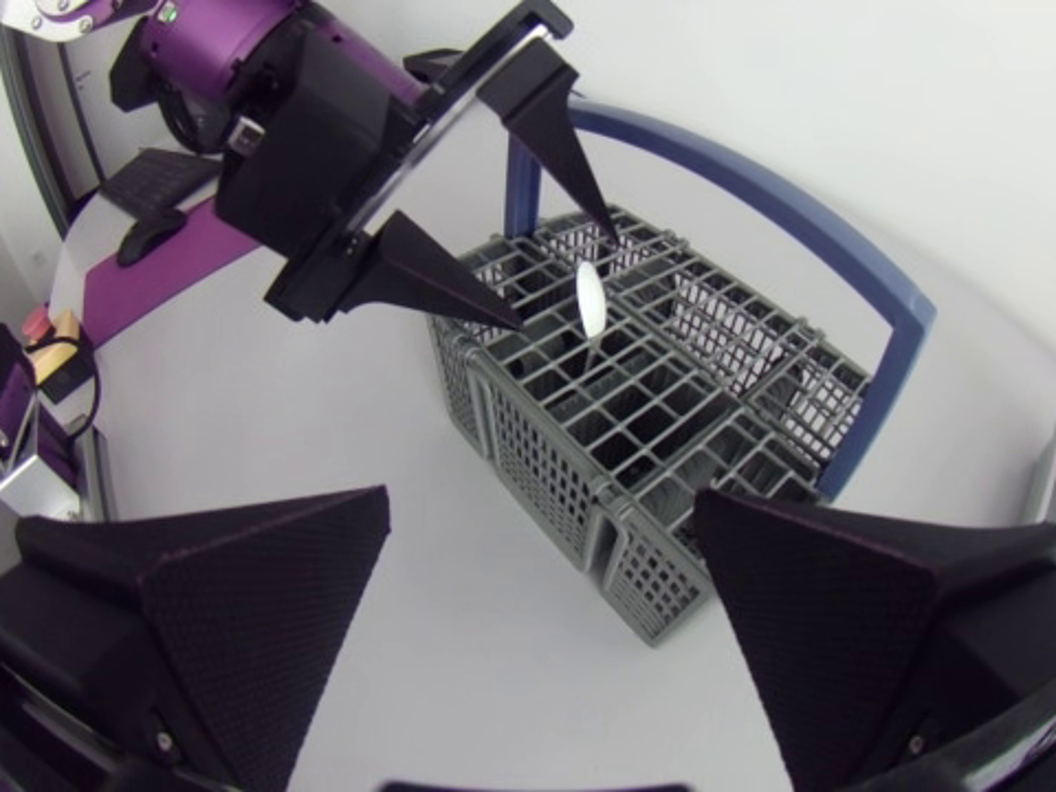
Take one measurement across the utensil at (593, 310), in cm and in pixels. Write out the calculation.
Physical size ≈ 3.8 cm
Endpoints: (584, 259), (599, 342)
Apparent size = √((599 − 584)² + (342 − 259)²) = 84 px
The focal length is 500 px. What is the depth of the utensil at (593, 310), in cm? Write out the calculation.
Depth = focal length × physical size / apparent size = 500 × 3.8 / 84 = 22.6 cm
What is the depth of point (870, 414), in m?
0.149
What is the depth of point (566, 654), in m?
0.242
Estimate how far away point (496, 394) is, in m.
0.233
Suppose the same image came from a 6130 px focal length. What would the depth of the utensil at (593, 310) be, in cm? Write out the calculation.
Depth = focal length × physical size / apparent size = 6130 × 3.8 / 84 = 277.3 cm
